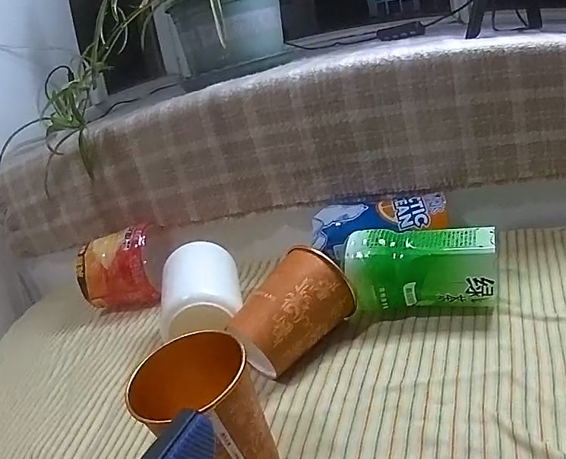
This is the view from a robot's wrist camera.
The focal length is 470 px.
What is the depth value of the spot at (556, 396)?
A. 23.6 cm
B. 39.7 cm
A
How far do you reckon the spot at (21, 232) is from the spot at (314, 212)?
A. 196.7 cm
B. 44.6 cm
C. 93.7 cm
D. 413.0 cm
B
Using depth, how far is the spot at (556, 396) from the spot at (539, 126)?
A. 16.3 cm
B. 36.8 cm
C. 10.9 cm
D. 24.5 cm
D
